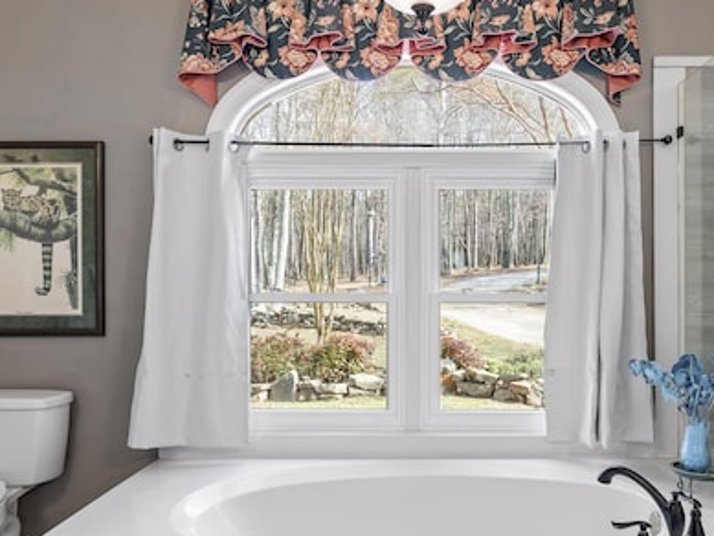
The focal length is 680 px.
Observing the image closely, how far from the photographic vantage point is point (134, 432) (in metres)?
2.58

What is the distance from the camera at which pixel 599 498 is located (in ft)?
7.47

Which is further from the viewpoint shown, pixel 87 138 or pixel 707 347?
pixel 87 138

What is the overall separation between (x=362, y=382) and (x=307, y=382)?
227mm

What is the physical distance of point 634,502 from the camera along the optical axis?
2.20 m

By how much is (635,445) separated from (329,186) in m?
1.58

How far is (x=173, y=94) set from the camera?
9.05ft

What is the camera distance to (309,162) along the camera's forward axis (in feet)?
9.10

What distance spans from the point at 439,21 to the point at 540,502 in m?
1.81

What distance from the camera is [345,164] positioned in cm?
275

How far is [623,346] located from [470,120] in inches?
42.5

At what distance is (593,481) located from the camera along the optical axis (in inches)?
91.1

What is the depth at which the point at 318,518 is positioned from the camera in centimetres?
242

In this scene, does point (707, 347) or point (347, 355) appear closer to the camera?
point (707, 347)

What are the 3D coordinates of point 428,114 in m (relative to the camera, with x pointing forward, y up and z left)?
(2.77, 0.62, -0.29)

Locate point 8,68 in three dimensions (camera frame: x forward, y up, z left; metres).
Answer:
(2.82, 0.77, 1.34)

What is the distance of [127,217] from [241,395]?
2.72ft

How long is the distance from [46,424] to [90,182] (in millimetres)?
926

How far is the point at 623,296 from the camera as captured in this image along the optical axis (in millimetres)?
2468

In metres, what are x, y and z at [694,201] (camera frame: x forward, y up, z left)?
(2.46, 0.25, -1.27)
